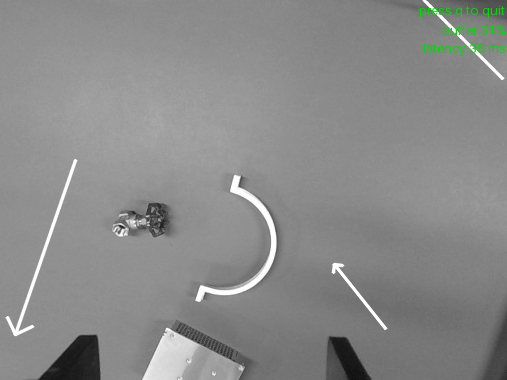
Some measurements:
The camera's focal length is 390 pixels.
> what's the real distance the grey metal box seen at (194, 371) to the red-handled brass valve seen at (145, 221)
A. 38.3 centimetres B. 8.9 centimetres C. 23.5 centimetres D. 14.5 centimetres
C. 23.5 centimetres
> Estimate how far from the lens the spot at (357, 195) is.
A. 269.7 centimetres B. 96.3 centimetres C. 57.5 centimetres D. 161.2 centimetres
C. 57.5 centimetres
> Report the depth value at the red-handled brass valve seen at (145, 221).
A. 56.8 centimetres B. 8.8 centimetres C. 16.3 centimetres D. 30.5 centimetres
A. 56.8 centimetres
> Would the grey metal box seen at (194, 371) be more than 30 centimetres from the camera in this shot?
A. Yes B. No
A. Yes
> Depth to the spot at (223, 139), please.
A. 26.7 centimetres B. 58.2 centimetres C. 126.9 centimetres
B. 58.2 centimetres
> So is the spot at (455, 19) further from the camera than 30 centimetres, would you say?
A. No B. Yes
B. Yes
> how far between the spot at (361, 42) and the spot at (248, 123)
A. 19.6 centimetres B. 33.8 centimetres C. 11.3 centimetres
A. 19.6 centimetres
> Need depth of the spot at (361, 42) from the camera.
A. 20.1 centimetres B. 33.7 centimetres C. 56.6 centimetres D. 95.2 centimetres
C. 56.6 centimetres
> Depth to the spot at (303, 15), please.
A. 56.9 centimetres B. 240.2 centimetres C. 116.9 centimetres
A. 56.9 centimetres
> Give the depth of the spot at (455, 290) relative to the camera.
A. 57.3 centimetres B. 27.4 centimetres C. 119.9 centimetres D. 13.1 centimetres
A. 57.3 centimetres
